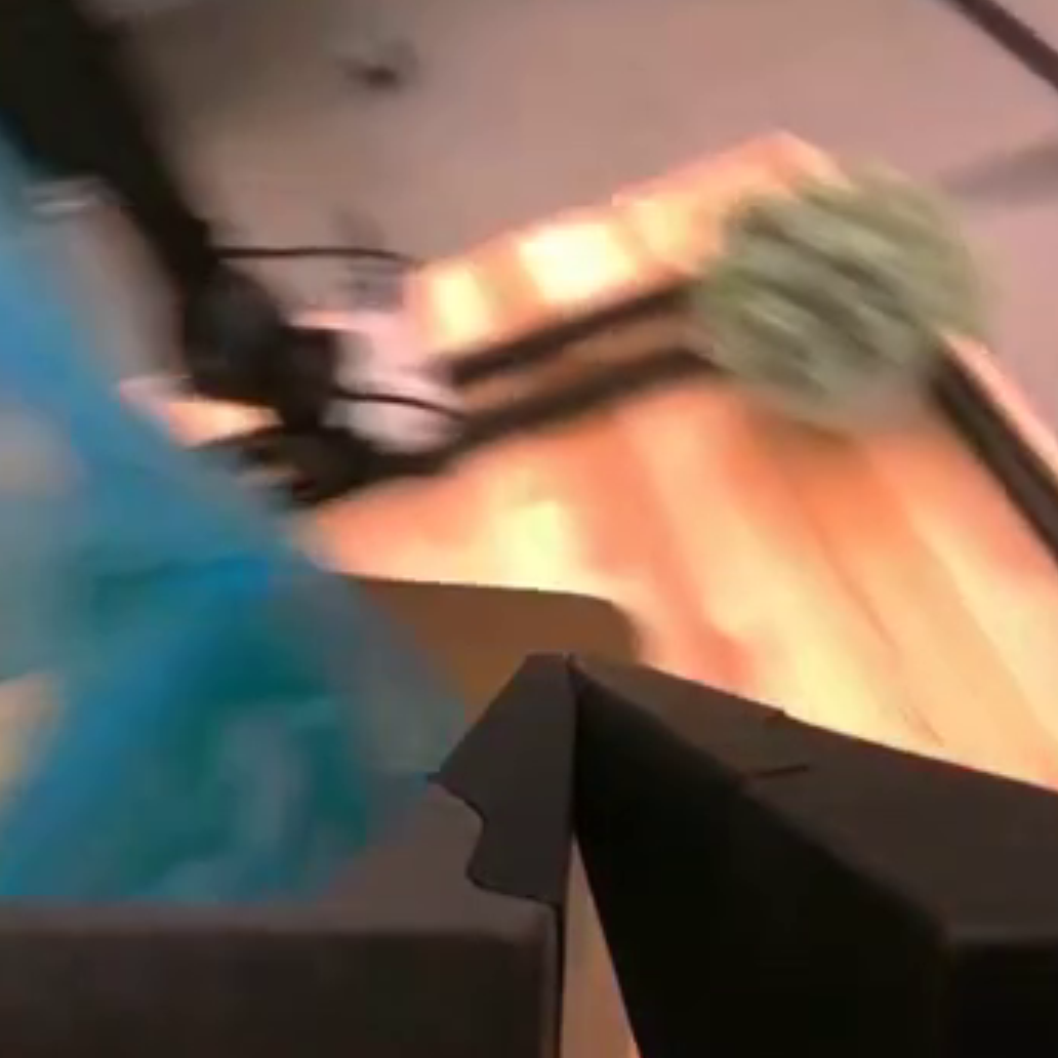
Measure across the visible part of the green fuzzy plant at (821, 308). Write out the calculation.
Real size ≈ 13.2 cm
Edge pixels: (748, 385), (931, 193)
Size in the image = √((931 − 748)² + (385 − 193)²) = 265 px
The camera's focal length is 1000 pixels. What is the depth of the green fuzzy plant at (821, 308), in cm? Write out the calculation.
Depth = focal length × real size ÷ size in the image = 1000 × 13.2 ÷ 265 = 49.8 cm
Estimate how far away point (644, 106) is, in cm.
208.2
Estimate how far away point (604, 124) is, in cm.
207.7
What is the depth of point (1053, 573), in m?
0.514
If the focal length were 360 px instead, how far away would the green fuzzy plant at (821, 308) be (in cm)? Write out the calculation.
Depth = focal length × real size ÷ size in the image = 360 × 13.2 ÷ 265 = 17.9 cm
